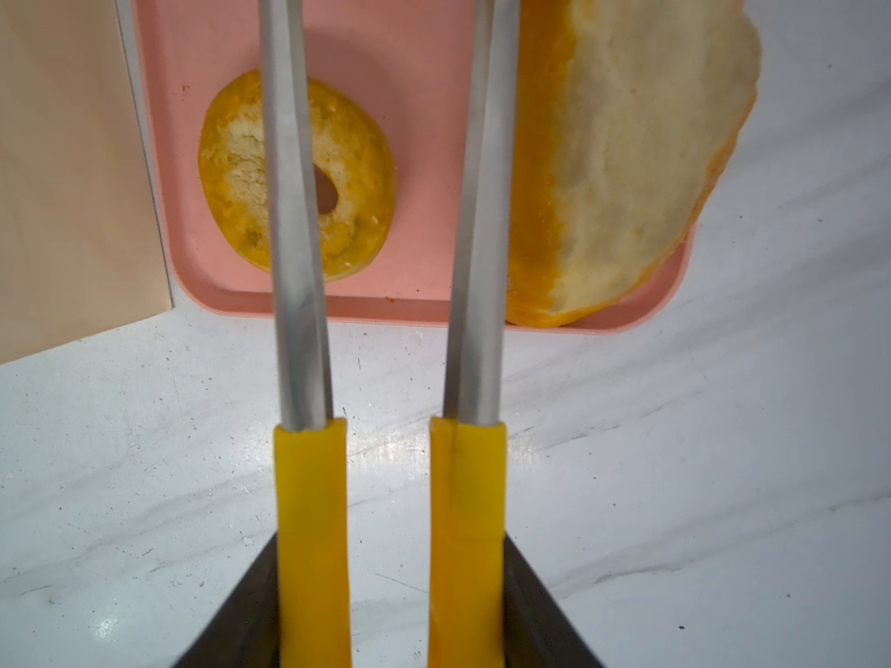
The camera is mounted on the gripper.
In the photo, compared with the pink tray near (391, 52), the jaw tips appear lower.
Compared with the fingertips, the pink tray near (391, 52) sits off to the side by 1 millimetre to the left.
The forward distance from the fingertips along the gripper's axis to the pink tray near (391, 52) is 154 millimetres.
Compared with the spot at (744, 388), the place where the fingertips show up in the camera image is lower.
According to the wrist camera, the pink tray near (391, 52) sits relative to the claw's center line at 121 millimetres up.
